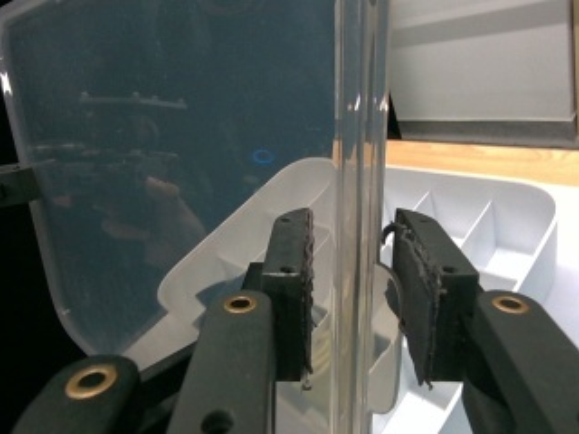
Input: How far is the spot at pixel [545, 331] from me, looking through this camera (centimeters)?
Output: 5.9 cm
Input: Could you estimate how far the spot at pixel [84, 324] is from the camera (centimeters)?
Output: 30.5 cm
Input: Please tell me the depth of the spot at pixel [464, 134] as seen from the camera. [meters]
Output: 1.599 m
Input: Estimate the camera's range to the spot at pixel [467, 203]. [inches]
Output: 13.6 in
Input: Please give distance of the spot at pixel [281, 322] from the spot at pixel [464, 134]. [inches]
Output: 68.2 in
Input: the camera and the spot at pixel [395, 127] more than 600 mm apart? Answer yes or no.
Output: yes
